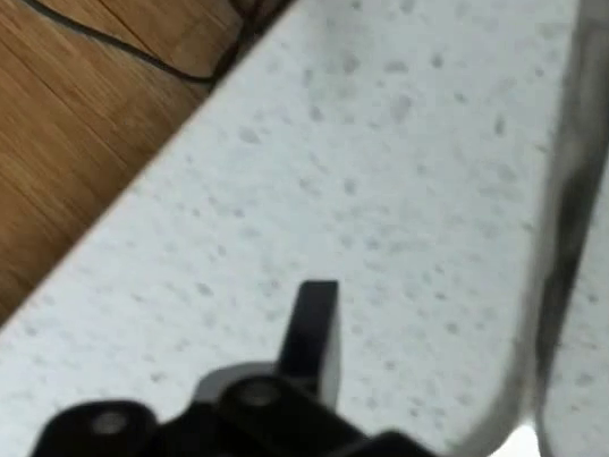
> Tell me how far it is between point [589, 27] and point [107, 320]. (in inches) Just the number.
5.2
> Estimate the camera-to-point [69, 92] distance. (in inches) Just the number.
46.7
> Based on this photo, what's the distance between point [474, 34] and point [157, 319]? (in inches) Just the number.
4.0
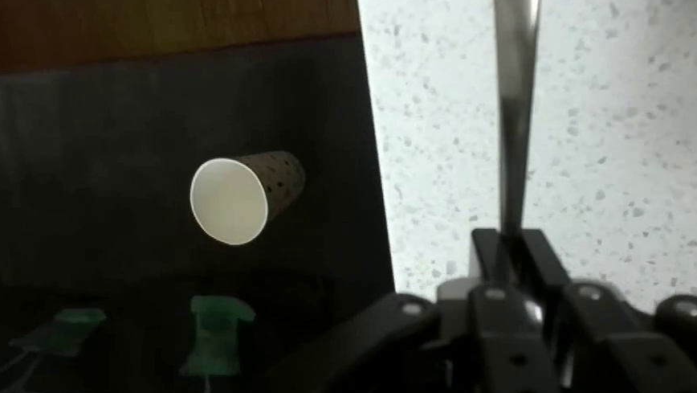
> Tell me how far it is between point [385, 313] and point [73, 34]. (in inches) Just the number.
56.0
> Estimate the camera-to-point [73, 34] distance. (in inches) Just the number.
53.1
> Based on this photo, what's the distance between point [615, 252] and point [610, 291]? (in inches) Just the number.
3.8
